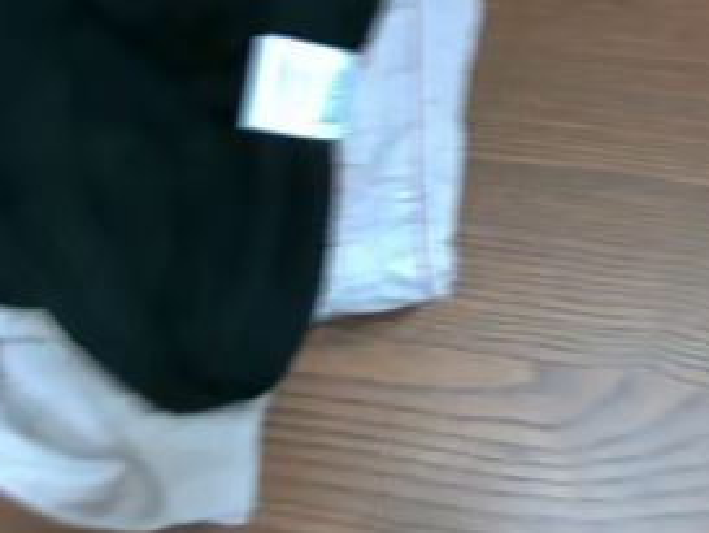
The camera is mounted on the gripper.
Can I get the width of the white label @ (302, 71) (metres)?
Probably around 0.029 metres.
